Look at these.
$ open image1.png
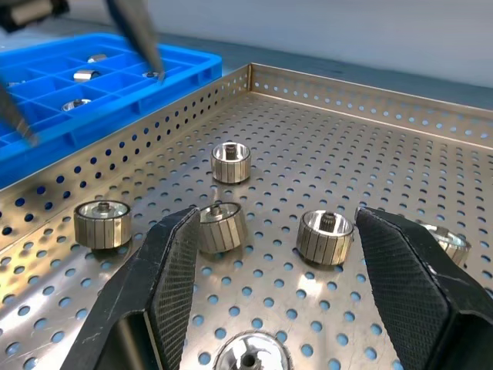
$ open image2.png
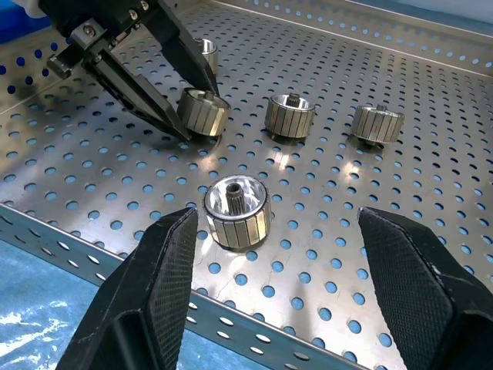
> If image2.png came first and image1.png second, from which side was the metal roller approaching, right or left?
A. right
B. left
B. left
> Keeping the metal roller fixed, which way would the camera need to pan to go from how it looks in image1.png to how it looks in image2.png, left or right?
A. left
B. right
B. right
